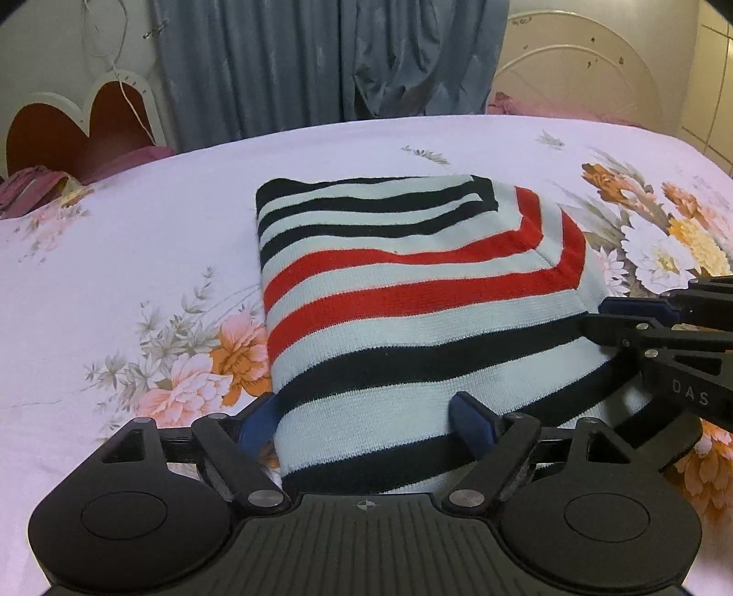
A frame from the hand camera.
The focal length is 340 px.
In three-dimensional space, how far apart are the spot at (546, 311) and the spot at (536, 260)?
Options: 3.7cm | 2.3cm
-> 3.7cm
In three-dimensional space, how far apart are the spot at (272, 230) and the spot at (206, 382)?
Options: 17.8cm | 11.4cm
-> 11.4cm
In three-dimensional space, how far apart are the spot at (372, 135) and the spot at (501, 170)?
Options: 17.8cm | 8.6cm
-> 17.8cm
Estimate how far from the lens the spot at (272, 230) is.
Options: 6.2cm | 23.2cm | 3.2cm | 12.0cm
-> 23.2cm
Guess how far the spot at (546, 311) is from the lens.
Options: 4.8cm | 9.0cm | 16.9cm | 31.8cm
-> 16.9cm
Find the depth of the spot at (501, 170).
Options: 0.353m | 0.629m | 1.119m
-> 0.353m
